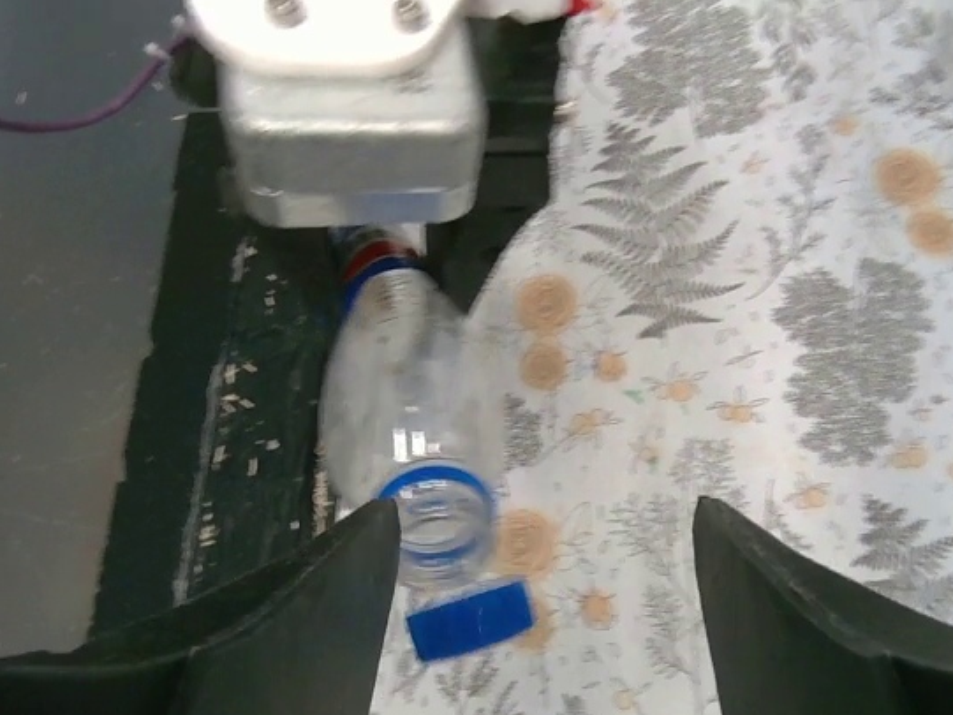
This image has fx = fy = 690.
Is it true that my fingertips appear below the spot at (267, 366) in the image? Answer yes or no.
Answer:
Yes.
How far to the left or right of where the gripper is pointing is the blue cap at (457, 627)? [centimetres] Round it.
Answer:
Just about 2 cm to the left.
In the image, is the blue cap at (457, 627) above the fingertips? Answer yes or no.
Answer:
No.
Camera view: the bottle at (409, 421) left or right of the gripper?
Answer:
The bottle at (409, 421)? left.
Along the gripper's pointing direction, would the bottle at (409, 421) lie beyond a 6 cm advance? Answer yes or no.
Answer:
No.
